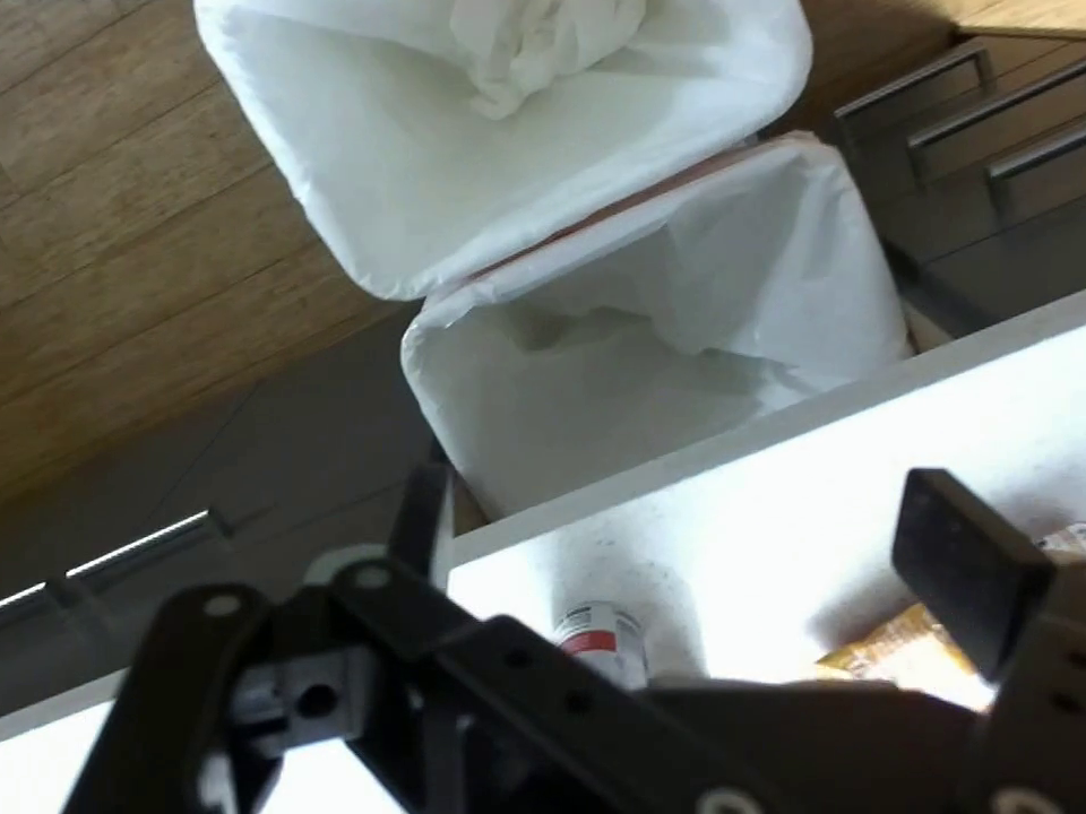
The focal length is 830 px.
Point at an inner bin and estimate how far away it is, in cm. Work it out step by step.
Location: (793, 242)
Edges: (432, 427), (875, 234)
Size in the image = sqrt((875 - 432)^2 + (427 - 234)^2) = 483 px
Real size ≈ 37.5 cm
Distance = focal length * real size / size in the image = 830 * 37.5 / 483 = 64.4 cm
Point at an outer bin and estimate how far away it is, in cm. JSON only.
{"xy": [395, 148], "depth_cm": 78.1}
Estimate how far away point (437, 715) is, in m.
0.094
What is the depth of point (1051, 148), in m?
0.606
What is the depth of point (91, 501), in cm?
113.4
